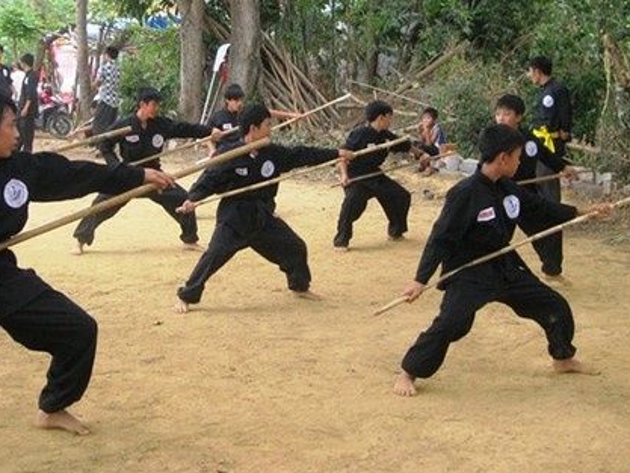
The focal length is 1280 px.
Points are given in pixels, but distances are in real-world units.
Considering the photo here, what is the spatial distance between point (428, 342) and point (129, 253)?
520 centimetres

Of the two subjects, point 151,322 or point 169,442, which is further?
point 151,322

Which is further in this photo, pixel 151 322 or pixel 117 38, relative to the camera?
pixel 117 38

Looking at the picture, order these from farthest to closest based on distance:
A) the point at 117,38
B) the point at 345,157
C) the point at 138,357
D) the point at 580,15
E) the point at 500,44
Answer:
the point at 117,38 > the point at 500,44 > the point at 580,15 > the point at 345,157 > the point at 138,357

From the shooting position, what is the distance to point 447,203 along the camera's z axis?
669cm

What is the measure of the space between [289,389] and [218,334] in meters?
1.43

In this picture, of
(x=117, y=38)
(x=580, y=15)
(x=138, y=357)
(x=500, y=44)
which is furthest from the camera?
(x=117, y=38)

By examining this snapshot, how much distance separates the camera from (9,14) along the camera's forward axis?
2605 centimetres

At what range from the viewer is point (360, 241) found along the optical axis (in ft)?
39.2

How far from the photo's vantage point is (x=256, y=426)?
19.8 feet

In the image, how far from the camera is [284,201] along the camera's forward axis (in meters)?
14.7

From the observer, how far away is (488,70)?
688 inches

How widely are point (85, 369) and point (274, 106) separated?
48.9 ft

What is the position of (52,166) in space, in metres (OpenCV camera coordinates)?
(-1.18, -0.31, 5.72)

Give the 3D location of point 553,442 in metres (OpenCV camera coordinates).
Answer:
(1.07, 0.93, 5.79)

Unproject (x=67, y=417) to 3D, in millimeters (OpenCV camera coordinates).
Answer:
(-1152, 843, 5922)

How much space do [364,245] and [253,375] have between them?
15.6 ft

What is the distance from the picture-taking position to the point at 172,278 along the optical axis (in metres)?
10.0

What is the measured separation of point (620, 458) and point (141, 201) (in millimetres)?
9799

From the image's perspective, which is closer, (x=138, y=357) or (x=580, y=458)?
(x=580, y=458)

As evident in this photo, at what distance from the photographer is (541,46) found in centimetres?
1561

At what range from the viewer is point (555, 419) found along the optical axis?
6148 mm

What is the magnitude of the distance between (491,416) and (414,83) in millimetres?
13355
